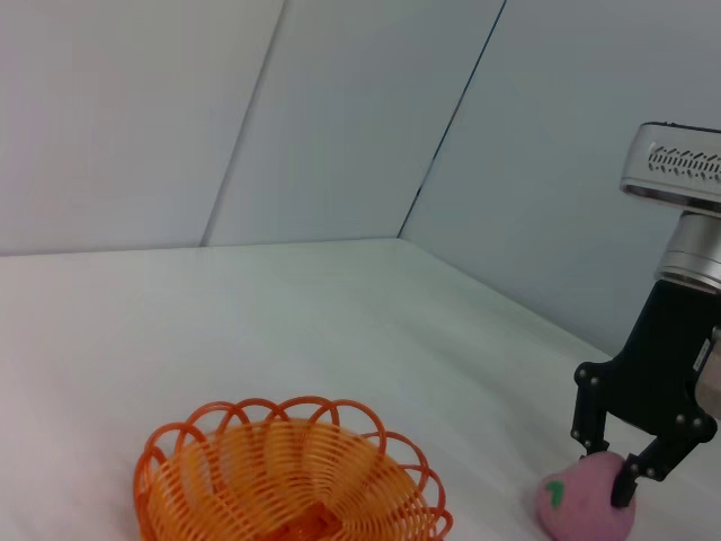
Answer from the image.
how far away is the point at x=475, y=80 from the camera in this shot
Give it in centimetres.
87.5
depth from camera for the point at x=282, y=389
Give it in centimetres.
46.9
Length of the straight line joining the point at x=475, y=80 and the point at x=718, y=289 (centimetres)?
54.1
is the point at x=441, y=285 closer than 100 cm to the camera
yes
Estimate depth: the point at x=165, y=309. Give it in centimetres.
50.8
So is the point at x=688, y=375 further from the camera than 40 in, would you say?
no
